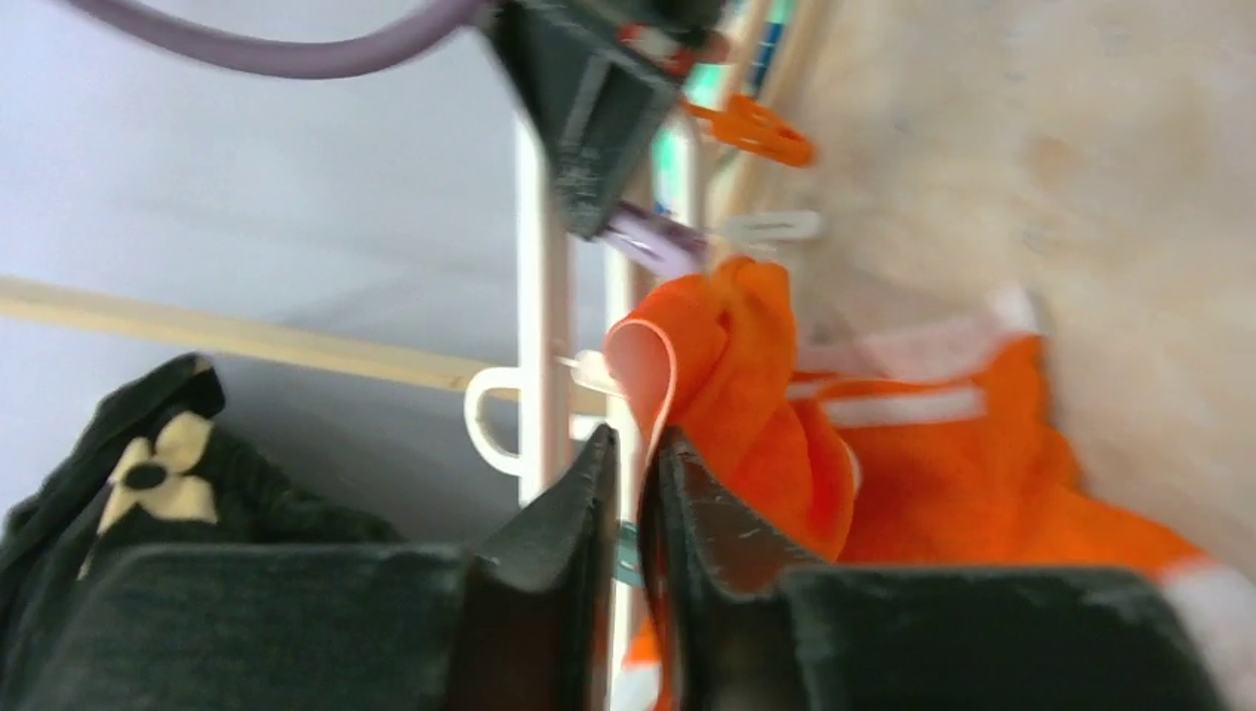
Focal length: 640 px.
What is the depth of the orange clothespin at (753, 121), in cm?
32.7
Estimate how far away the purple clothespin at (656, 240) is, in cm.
23.7
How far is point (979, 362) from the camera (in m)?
0.209
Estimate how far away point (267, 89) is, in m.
0.548
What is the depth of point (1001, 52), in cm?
22.6
